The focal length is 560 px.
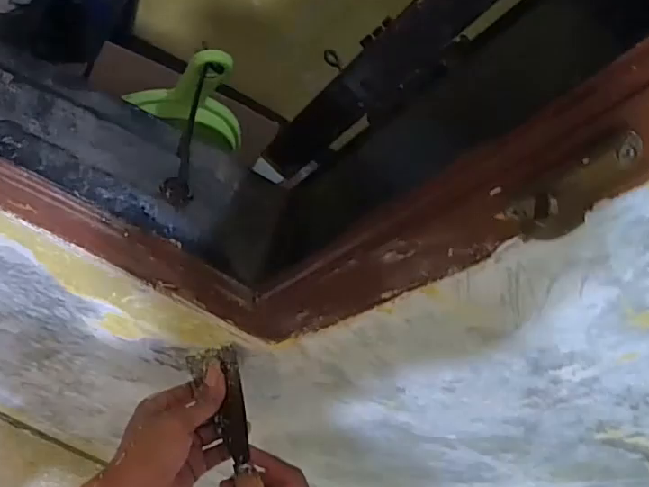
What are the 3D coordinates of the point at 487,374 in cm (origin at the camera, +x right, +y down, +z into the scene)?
(10.6, 7.6, 33.2)

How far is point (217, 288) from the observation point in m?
0.348

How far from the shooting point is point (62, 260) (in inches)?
13.85

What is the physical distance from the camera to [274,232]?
14.68 inches

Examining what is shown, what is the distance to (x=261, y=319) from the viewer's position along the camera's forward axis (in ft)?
1.190

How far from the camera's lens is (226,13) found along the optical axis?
1.657m

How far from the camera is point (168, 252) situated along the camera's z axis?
332mm

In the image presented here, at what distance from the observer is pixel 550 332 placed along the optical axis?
278 mm

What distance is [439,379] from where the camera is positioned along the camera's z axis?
358 mm

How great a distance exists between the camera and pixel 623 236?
0.210m
